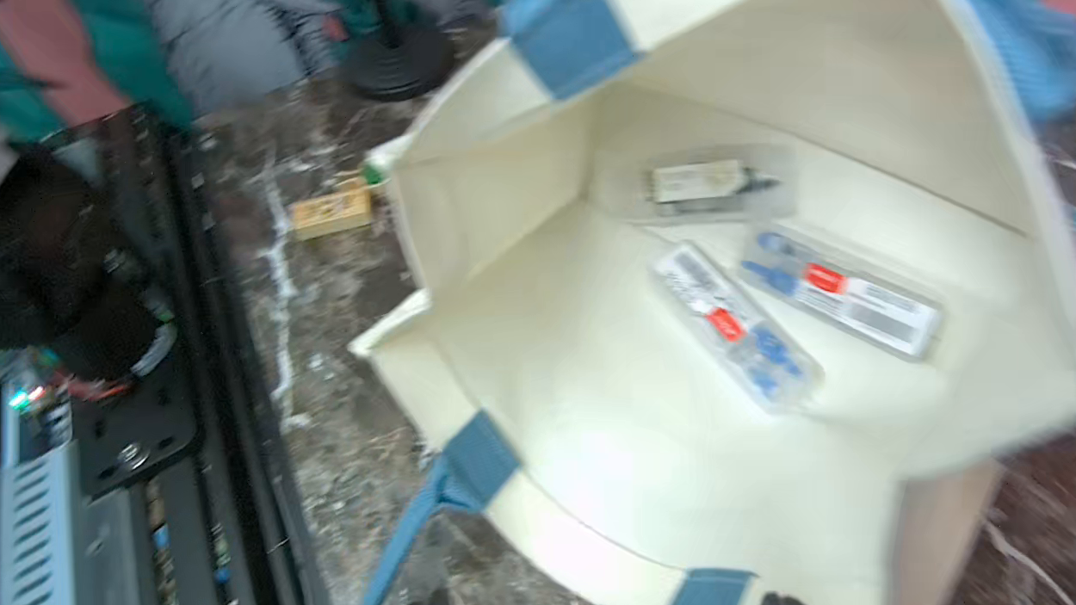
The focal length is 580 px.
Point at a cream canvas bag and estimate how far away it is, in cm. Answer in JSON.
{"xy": [629, 462], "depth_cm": 33.4}
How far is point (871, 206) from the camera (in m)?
0.325
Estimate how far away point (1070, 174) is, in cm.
46.1
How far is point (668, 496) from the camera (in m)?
0.319
